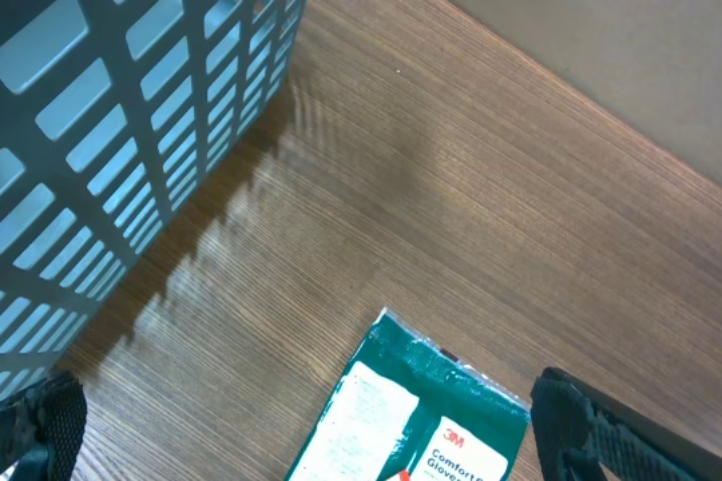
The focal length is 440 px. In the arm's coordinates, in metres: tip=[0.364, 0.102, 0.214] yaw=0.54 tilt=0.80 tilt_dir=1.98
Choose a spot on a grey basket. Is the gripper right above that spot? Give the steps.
Grey basket: pixel (71, 106)
Going straight down, the gripper lands at: (268, 391)
Gap right in the image: about -0.069 m
Gap up in the image: about 0.080 m
Image right, in the arm's axes = (cos(yaw), sin(yaw)) = (cos(0.54), sin(0.54)) = (0.858, 0.514)
Image up, in the arm's axes = (-sin(yaw), cos(yaw)) = (-0.514, 0.858)
Move = gap right * image right + gap up * image up = -0.069 * (0.858, 0.514) + 0.080 * (-0.514, 0.858) = (-0.100, 0.033) m
Target = tip + move = (0.364, 0.102) + (-0.100, 0.033) = (0.264, 0.135) m
Distance to move = sqrt((-0.100)^2 + 0.033^2) = 0.105 m
Lined up (within 0.02 m)? 0.105 >= 0.02, so no
